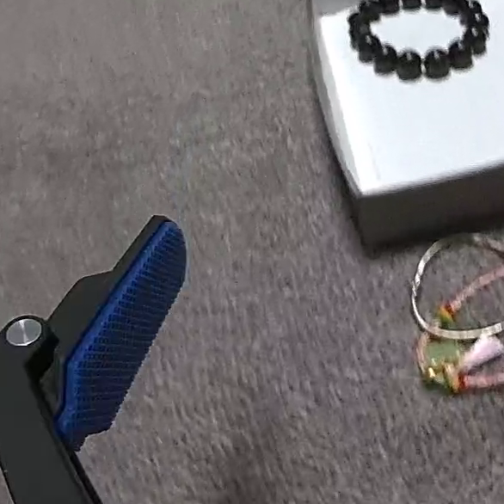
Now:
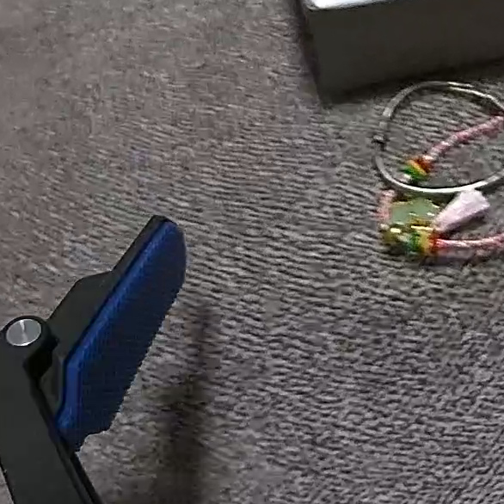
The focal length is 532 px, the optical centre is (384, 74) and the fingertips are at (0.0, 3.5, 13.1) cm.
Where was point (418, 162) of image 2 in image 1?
[447, 309]
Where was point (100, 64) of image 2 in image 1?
[157, 203]
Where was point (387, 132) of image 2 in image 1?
[421, 282]
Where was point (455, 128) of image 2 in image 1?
[477, 276]
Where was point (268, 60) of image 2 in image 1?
[313, 207]
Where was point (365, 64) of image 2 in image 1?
[400, 227]
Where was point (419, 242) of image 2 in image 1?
[449, 378]
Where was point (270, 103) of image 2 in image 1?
[319, 252]
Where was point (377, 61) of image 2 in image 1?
[410, 224]
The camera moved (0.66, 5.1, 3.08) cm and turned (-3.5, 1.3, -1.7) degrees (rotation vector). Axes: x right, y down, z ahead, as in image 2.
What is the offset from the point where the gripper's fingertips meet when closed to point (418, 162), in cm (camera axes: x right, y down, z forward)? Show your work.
In image 1: (447, 309)
Lens distortion: too large to triangulate
Depth: about 16.2 cm
Right of the camera = (x - centre x) * depth / focal length = (418 - 384) * 16.2 / 532 = 1.0 cm
Down from the camera = (y - centre y) * depth / focal length = (162 - 74) * 16.2 / 532 = 2.7 cm
From the fingertips = (right, down, depth) - fingertips = (1.0, 2.7, 16.2) - (0.0, 3.5, 13.1) = (1.0, -0.8, 3.1) cm
Between the fingers? no
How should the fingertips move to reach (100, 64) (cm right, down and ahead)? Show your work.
In image 1: (157, 203)
Lens distortion: too large to triangulate
Depth: about 21.7 cm
Right of the camera: about -12.9 cm
Down from the camera: about -0.4 cm
From the fingertips = (right, down, depth) - fingertips = (-12.9, -0.4, 21.7) - (0.0, 3.5, 13.1) = (-12.9, -3.9, 8.6) cm
Between the fingers? no
